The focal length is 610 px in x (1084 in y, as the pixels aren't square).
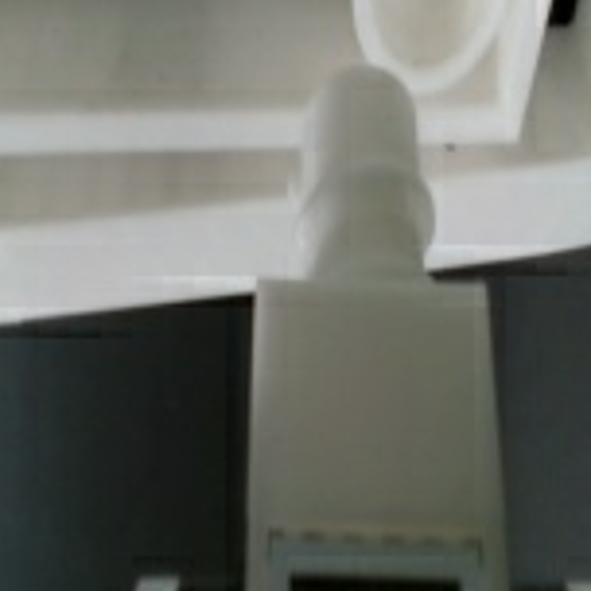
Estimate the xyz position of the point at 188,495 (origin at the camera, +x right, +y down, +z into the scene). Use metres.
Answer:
(-0.047, 0.050, 0.274)

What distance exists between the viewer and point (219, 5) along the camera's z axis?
15.3 cm

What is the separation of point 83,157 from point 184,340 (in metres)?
0.07

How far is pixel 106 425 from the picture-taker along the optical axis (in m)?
0.25

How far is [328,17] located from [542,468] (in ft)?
0.61

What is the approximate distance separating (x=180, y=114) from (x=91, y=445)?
0.439 feet

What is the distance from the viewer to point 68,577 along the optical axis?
0.990ft

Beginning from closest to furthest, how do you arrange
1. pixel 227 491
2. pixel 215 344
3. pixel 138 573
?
pixel 215 344
pixel 227 491
pixel 138 573

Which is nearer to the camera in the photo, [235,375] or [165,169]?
[165,169]

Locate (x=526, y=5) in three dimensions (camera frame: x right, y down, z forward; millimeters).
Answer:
(50, -35, 132)

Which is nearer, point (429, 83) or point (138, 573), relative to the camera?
point (429, 83)

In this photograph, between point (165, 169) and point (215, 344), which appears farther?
point (215, 344)

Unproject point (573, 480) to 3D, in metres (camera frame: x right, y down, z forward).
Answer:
(0.132, 0.050, 0.287)

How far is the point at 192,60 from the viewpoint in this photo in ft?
0.48

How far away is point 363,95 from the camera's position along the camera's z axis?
0.310 feet

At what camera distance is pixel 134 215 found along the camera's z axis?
0.16 m

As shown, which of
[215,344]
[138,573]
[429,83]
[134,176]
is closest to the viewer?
[429,83]

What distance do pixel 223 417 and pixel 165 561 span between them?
0.254ft

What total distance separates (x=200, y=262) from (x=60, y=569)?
0.18 metres

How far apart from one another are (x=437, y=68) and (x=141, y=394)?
0.14 m

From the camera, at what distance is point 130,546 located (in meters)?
0.29

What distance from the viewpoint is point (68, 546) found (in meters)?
0.29

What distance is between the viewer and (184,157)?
161 mm
